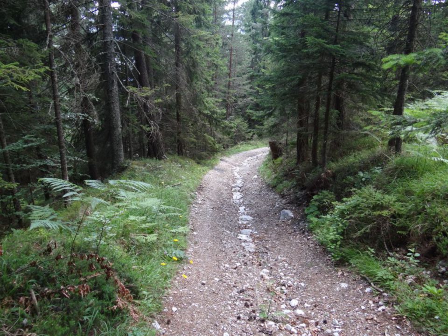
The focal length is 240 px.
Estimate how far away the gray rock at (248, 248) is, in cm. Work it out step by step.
Endpoints: (241, 245), (254, 245)
Real size ≈ 36.9 cm
Size in pixels = 254 - 241 = 13 px
Depth = focal length * real size / size in pixels = 240 * 36.9 / 13 = 681.2 cm
